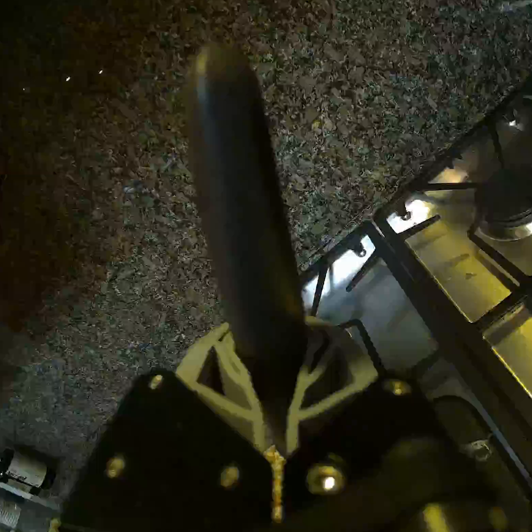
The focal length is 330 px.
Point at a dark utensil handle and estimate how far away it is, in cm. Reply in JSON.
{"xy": [230, 143], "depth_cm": 7.6}
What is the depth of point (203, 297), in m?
0.595
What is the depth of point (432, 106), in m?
0.487
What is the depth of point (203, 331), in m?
0.634
